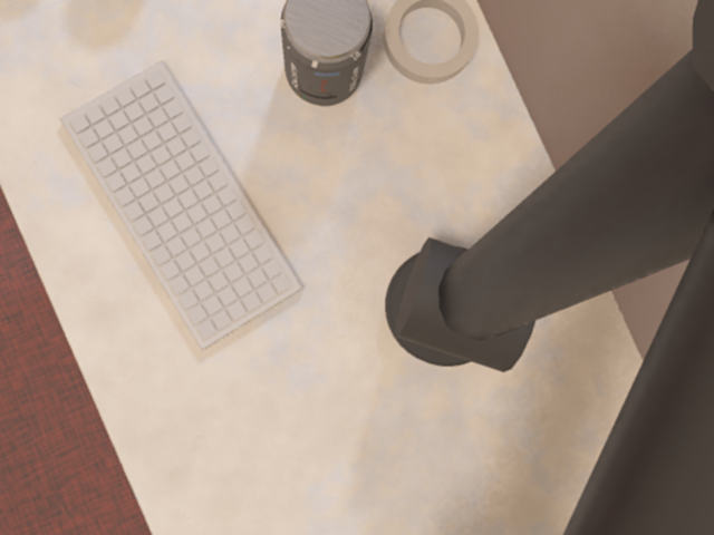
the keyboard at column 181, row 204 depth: 789 millimeters
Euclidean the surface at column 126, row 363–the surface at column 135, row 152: 233 millimeters
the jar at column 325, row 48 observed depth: 672 millimeters
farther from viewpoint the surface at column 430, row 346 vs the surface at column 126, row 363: The surface at column 126, row 363
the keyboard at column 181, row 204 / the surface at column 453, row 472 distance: 426 millimeters
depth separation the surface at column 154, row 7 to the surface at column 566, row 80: 279 millimeters
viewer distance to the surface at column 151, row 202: 784 millimeters
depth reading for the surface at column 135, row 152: 787 millimeters
